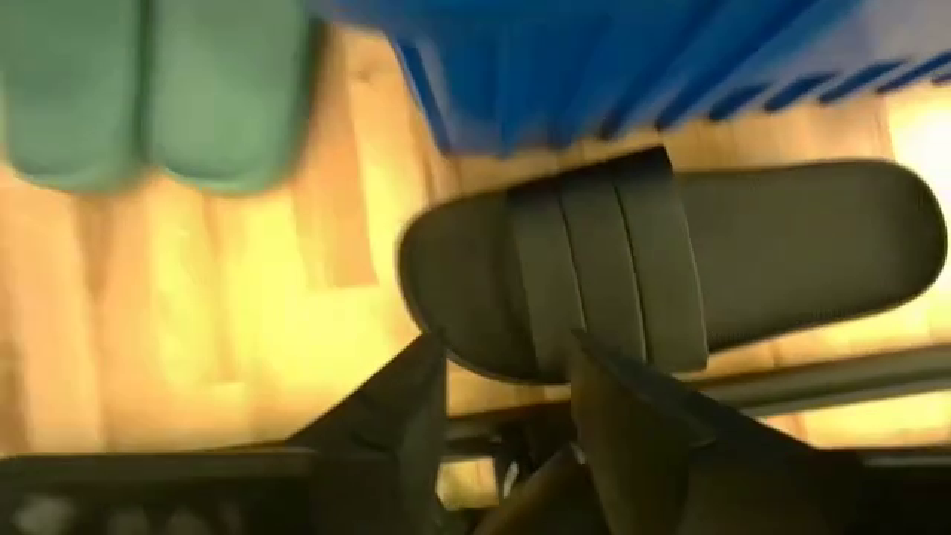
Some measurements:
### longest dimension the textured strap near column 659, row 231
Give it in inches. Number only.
4.0

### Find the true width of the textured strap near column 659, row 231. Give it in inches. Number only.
1.0

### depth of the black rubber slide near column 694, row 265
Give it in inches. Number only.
8.6

